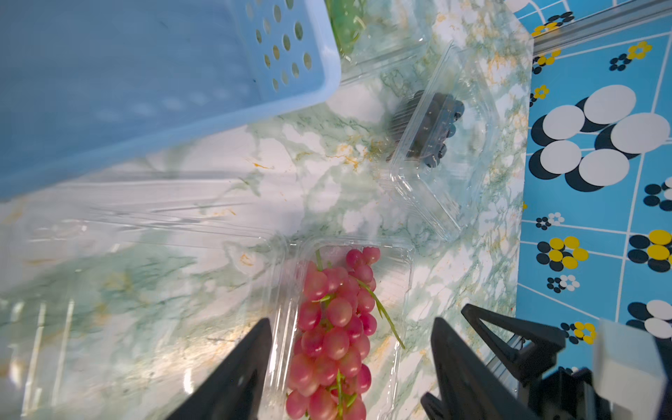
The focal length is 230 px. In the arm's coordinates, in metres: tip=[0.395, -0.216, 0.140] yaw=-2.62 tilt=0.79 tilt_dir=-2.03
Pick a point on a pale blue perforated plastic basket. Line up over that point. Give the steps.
Pale blue perforated plastic basket: at (124, 77)
Spot straight below the gripper: (248, 256)
Error right in the image ≈ -0.069 m
Error up in the image ≈ 0.115 m
Image right, in the arm's axes = (cos(yaw), sin(yaw)) = (cos(-2.62), sin(-2.62)) = (-0.867, -0.498)
Image up, in the arm's axes = (-sin(yaw), cos(yaw)) = (0.498, -0.867)
Move = error right * image right + error up * image up = -0.069 * (-0.867, -0.498) + 0.115 * (0.498, -0.867) = (0.117, -0.065) m
Target = tip + move = (0.395, -0.216) + (0.117, -0.065) = (0.512, -0.281) m
Length of the move = sqrt(0.117^2 + (-0.065)^2) = 0.134 m
Lined up before the move (within 0.02 m)? 0.134 >= 0.02, so no
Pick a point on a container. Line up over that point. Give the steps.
Container: at (442, 136)
Spot straight below the gripper: (248, 256)
Error right in the image ≈ 0.181 m
Error up in the image ≈ 0.100 m
Image right, in the arm's axes = (cos(yaw), sin(yaw)) = (cos(-2.62), sin(-2.62)) = (-0.867, -0.498)
Image up, in the arm's axes = (-sin(yaw), cos(yaw)) = (0.498, -0.867)
Move = error right * image right + error up * image up = 0.181 * (-0.867, -0.498) + 0.100 * (0.498, -0.867) = (-0.107, -0.177) m
Target = tip + move = (0.395, -0.216) + (-0.107, -0.177) = (0.288, -0.393) m
Length of the move = sqrt((-0.107)^2 + (-0.177)^2) = 0.207 m
Lined up before the move (within 0.02 m)? 0.207 >= 0.02, so no
